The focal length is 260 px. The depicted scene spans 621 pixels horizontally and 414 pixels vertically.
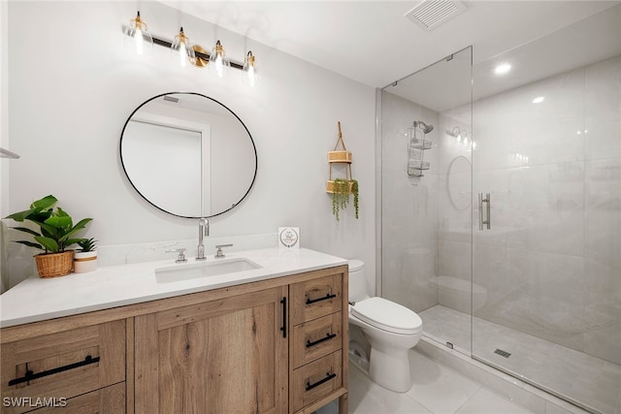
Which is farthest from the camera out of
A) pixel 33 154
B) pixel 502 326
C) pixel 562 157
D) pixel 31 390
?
pixel 502 326

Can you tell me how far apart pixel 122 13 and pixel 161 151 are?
749mm

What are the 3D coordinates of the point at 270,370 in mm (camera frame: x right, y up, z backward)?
(-184, -751, -1181)

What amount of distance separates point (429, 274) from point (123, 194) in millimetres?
2569

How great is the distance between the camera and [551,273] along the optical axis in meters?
2.07

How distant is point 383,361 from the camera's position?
1744 mm

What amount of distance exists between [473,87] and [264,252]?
2.17m

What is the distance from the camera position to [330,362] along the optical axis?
54.3 inches

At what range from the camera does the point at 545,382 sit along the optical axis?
1.66 meters

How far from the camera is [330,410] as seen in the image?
1.54 m

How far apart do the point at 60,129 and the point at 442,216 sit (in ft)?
9.18

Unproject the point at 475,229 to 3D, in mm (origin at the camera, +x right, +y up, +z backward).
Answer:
(1495, -202, -2330)

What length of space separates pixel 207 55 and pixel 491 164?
238 centimetres

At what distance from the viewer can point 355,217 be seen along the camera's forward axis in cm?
235

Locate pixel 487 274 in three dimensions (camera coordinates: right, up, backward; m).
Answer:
(1.59, -0.61, -2.32)

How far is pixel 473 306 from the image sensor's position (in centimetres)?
228

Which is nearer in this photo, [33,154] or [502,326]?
[33,154]

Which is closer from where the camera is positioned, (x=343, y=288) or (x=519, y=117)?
(x=343, y=288)

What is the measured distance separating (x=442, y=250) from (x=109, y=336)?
8.37 ft

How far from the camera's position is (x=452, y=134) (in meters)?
2.33

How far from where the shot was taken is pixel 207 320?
1.03 m

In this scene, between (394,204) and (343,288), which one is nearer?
(343,288)

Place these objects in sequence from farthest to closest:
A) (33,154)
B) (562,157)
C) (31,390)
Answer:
(562,157) > (33,154) > (31,390)
